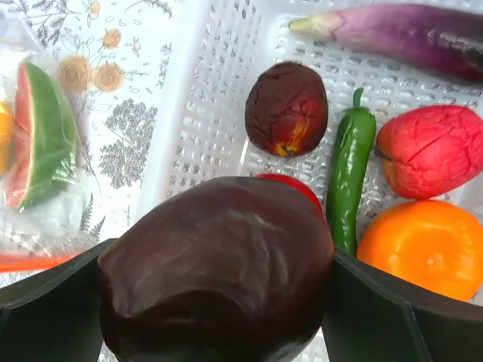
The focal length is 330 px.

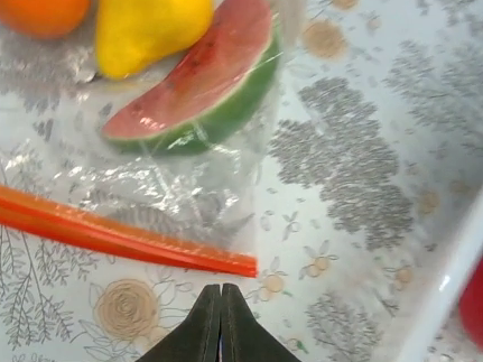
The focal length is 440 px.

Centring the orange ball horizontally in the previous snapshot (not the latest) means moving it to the left.
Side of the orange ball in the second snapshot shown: left.
